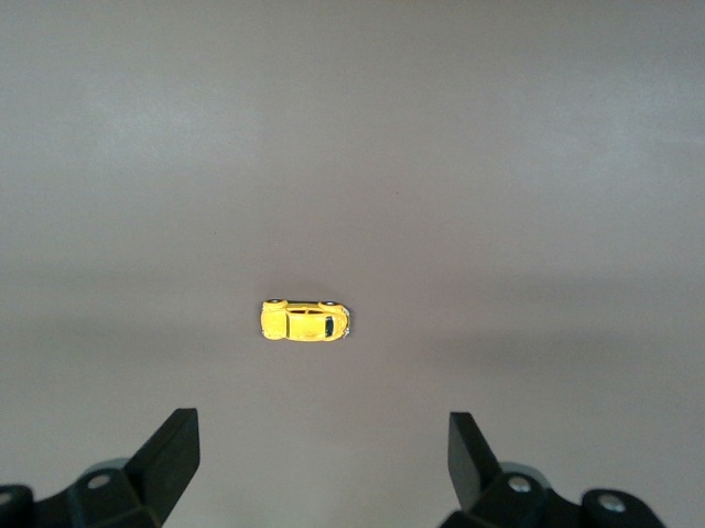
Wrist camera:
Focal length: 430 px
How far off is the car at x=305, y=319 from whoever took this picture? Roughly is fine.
51 centimetres
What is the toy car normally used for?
Playing or collecting
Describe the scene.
A small yellow toy car sits on a plain grey surface. The two black fingers of a gripper reach in from the bottom left and bottom right corners. Nothing else is on the surface.
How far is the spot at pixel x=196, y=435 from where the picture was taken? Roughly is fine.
17 centimetres
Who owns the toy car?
I can't tell who owns it from the photo.
